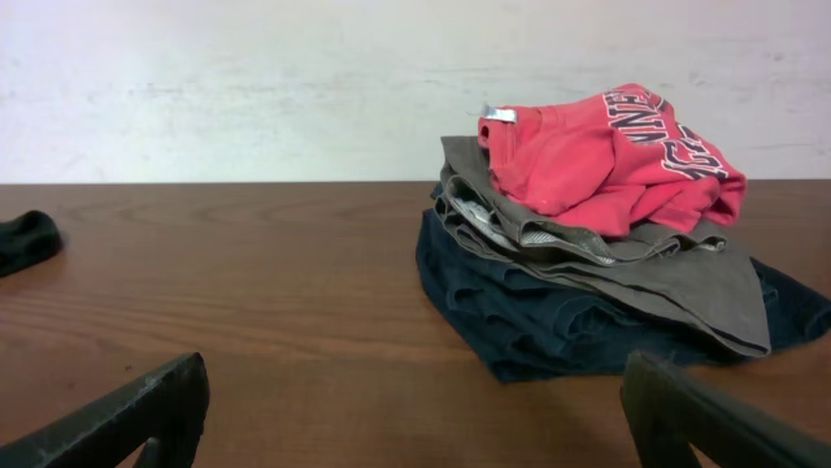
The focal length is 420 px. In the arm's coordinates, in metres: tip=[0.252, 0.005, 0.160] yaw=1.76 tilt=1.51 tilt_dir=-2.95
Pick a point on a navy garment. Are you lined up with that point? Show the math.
Navy garment: at (543, 329)
Going straight down, the gripper lands: below the picture
Error right in the picture ≈ 0.084 m
Error up in the picture ≈ 0.165 m
Picture right, in the arm's axes = (cos(yaw), sin(yaw)) = (cos(1.76), sin(1.76)) = (-0.188, 0.982)
Picture up, in the arm's axes = (-sin(yaw), cos(yaw)) = (-0.982, -0.188)
Move = error right · picture right + error up · picture up = 0.084 · (-0.188, 0.982) + 0.165 · (-0.982, -0.188) = (-0.178, 0.051) m
New position = tip + move = (0.252, 0.005) + (-0.178, 0.051) = (0.074, 0.056) m
Distance to move = √((-0.178)² + 0.051²) = 0.185 m
Lined up (within 0.02 m)? 0.185 ≥ 0.02, so no
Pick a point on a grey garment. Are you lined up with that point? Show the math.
Grey garment: at (509, 222)
Going straight down, the gripper lands: below the picture
Error right in the picture ≈ 0.065 m
Error up in the picture ≈ 0.208 m
Picture right, in the arm's axes = (cos(yaw), sin(yaw)) = (cos(1.76), sin(1.76)) = (-0.188, 0.982)
Picture up, in the arm's axes = (-sin(yaw), cos(yaw)) = (-0.982, -0.188)
Move = error right · picture right + error up · picture up = 0.065 · (-0.188, 0.982) + 0.208 · (-0.982, -0.188) = (-0.216, 0.025) m
New position = tip + move = (0.252, 0.005) + (-0.216, 0.025) = (0.036, 0.030) m
Distance to move = √((-0.216)² + 0.025²) = 0.217 m
Lined up (within 0.02 m)? 0.217 ≥ 0.02, so no
